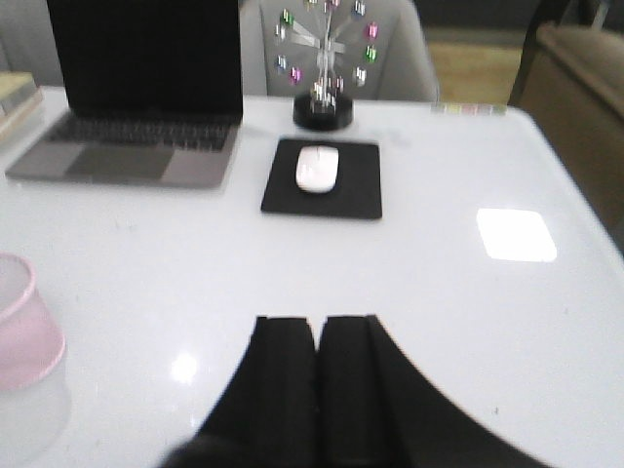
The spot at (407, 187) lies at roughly 0.69 m from the camera.
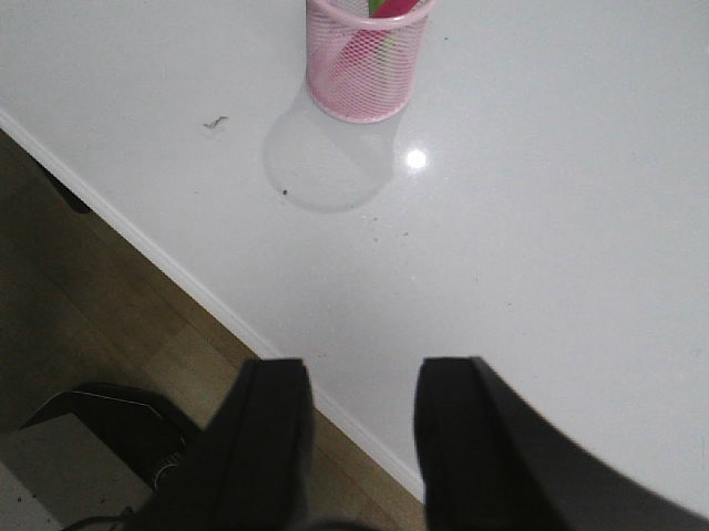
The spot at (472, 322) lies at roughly 0.35 m from the camera.
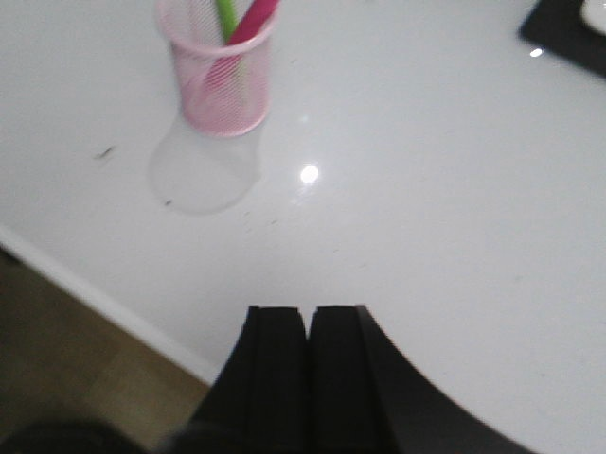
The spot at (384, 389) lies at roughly 0.08 m from the camera.
